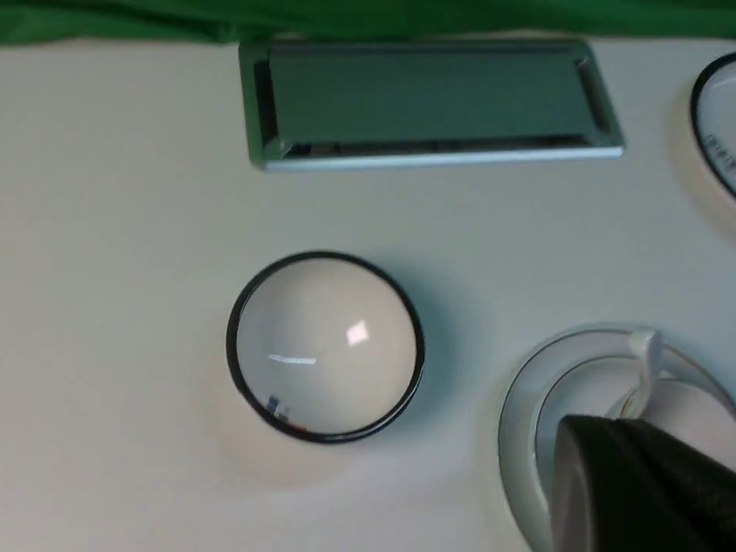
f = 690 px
What's the depth of the spot at pixel x=8, y=335 in this frame? -> approx. 41.3 cm
What's the range from the camera to the spot at pixel x=510, y=70? -> approx. 57.9 cm
I need to know: is the spot at pixel x=190, y=227 nearer the camera than the spot at pixel x=674, y=139 is? -> yes
The spot at pixel x=274, y=161 and the spot at pixel x=254, y=119: distance? -> approx. 3.9 cm
I want to know how far the spot at pixel x=166, y=135 is from the camera. -> approx. 49.5 cm
what is distance of the spot at pixel x=254, y=119 to the camera -> approx. 51.2 cm
